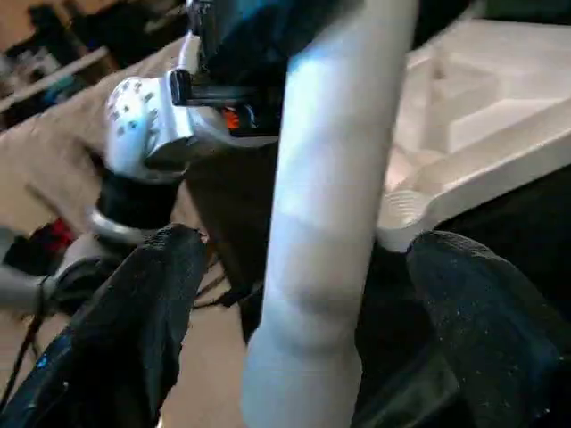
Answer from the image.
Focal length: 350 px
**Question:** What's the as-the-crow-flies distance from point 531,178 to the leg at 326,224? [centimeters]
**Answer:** 35.9 cm

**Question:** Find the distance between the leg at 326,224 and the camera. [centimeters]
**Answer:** 8.4 cm

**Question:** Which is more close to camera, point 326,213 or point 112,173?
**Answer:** point 326,213

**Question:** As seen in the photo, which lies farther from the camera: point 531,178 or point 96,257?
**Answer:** point 531,178

